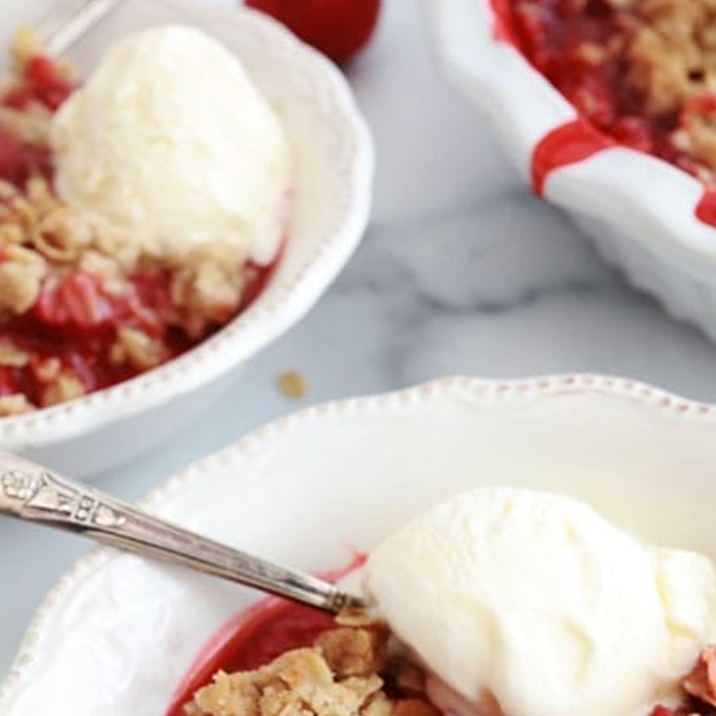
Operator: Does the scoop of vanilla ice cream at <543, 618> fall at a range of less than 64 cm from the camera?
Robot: Yes
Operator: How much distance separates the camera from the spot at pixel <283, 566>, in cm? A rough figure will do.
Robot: Maybe 43 cm.
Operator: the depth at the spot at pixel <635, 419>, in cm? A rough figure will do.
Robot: I'd estimate 43 cm.
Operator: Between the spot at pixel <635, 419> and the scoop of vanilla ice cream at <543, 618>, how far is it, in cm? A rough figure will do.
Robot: I get 5 cm.
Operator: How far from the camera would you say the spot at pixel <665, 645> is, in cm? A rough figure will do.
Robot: Approximately 41 cm.
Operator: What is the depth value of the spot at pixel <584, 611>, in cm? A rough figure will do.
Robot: Roughly 41 cm from the viewpoint.
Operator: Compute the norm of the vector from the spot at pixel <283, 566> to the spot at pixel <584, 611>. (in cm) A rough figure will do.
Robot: It's about 5 cm.
